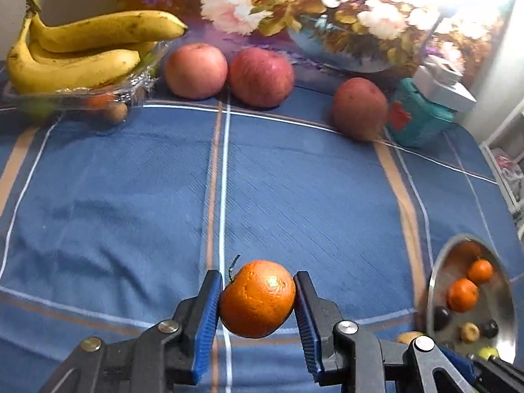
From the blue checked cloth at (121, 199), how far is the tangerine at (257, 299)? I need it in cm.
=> About 16.2 cm
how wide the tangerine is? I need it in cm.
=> About 2.8 cm
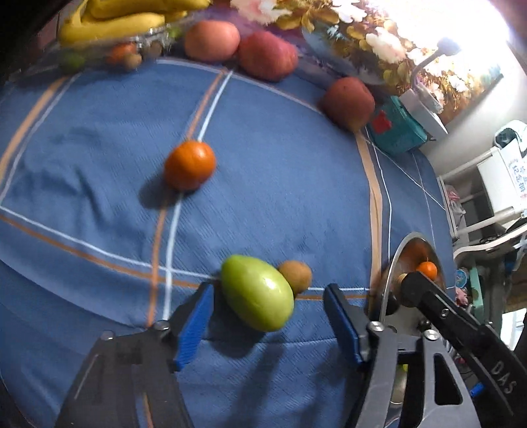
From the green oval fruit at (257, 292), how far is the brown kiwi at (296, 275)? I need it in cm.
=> About 3.8 cm
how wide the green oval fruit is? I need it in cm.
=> About 3.6 cm
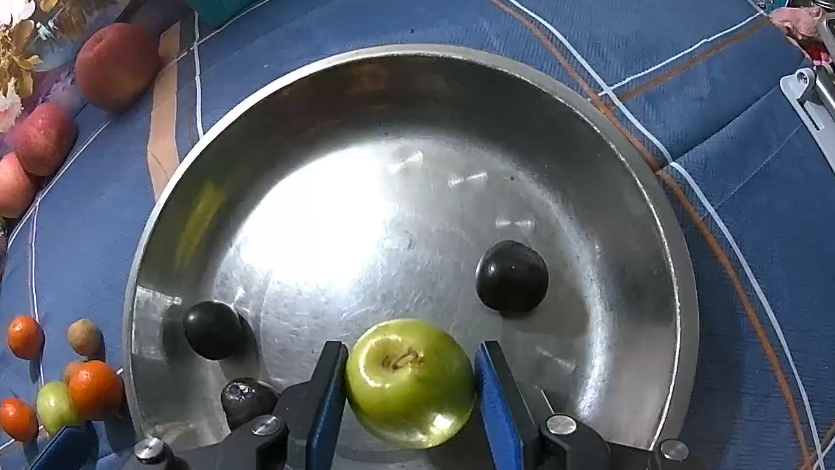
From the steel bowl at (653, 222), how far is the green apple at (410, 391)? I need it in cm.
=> About 9.7 cm
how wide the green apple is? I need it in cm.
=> About 3.6 cm
